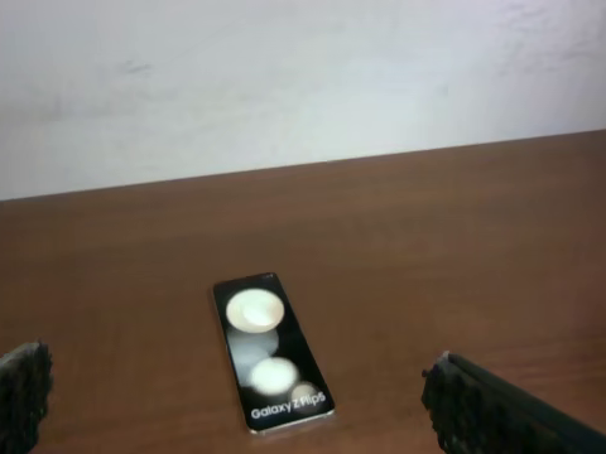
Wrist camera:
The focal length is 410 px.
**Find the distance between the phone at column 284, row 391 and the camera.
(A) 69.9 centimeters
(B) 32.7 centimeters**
(B)

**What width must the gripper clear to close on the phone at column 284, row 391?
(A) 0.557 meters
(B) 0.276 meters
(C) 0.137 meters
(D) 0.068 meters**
(D)

